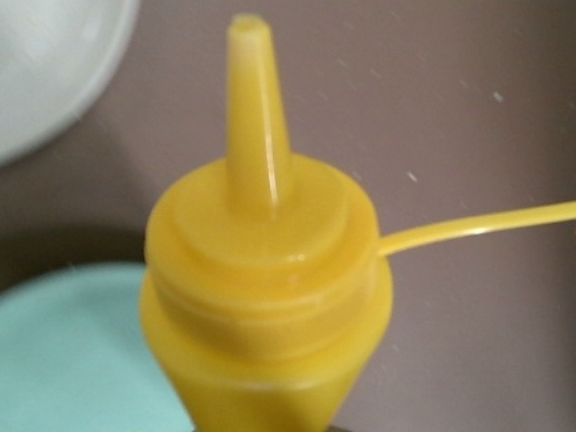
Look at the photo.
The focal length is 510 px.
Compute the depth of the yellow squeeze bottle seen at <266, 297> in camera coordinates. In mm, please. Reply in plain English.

The camera is separated from the yellow squeeze bottle seen at <266, 297> by 85 mm.

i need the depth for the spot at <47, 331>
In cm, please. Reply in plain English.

The estimated depth of the spot at <47, 331> from the camera is 29.2 cm.

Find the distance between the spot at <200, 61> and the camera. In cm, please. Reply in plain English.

From where the picture was taken, the spot at <200, 61> is about 27.6 cm away.

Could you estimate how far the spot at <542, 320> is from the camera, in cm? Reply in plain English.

From the viewpoint of this photo, the spot at <542, 320> is 51.2 cm away.

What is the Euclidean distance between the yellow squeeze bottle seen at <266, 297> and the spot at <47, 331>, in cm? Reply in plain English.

The spot at <47, 331> lies at a distance from the yellow squeeze bottle seen at <266, 297> of about 25.0 cm.

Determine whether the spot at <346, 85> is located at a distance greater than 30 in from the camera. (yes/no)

no

